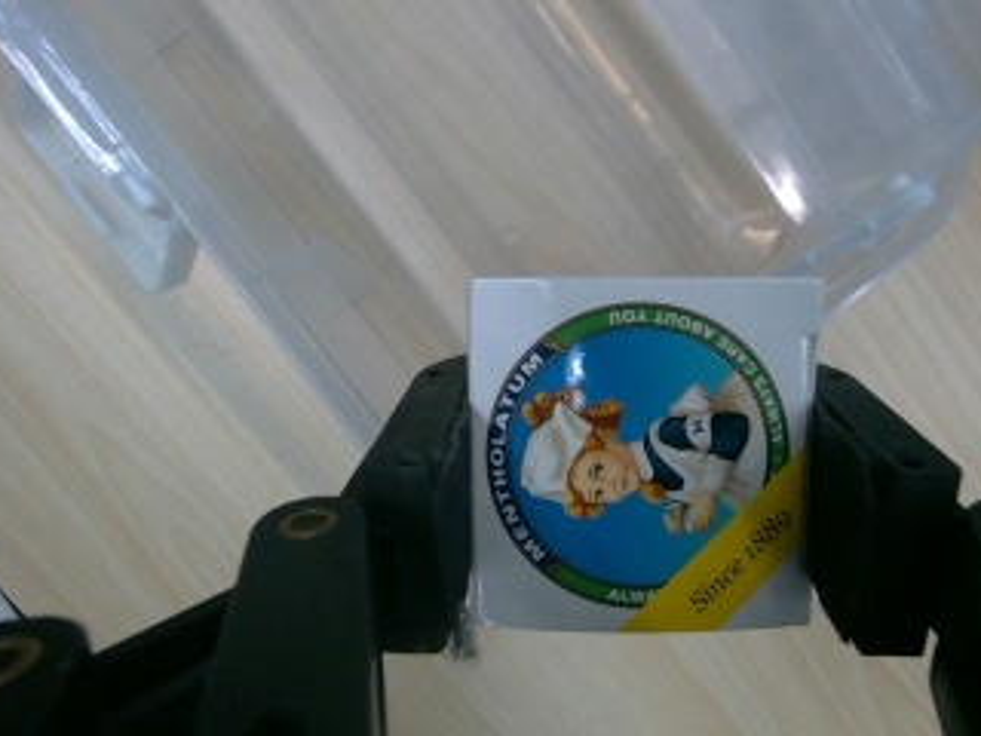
### How far away does the small carton near (642, 375) sit from the point where this was shot? [mm] Number only.
86

### For my lab report, what is the width of the small carton near (642, 375)? [mm] Number only.
43

